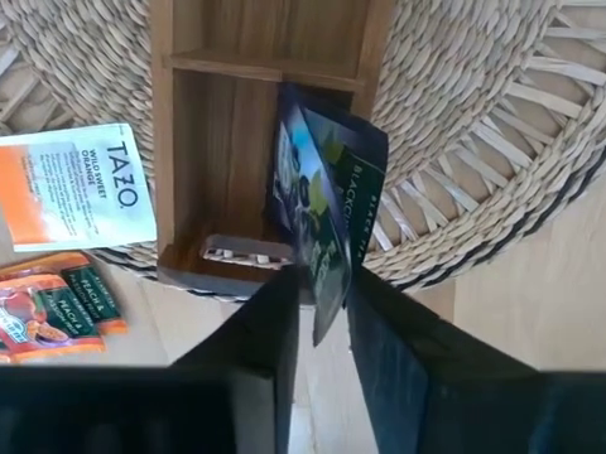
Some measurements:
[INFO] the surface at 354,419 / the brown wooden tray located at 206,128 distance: 9.1 inches
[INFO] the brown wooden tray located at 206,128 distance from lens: 7.2 inches
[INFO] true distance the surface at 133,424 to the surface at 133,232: 8.2 inches
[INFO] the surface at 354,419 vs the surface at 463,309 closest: the surface at 463,309
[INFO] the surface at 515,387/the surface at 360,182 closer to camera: the surface at 515,387
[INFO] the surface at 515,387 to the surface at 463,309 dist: 8.6 inches
